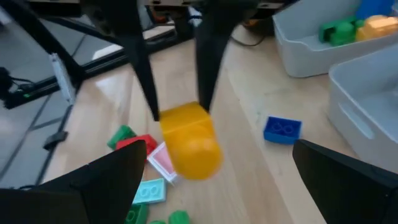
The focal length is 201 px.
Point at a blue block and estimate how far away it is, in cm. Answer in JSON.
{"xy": [283, 130], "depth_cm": 28.7}
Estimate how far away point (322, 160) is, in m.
0.083
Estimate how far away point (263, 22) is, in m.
0.452
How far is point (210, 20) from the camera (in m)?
0.123
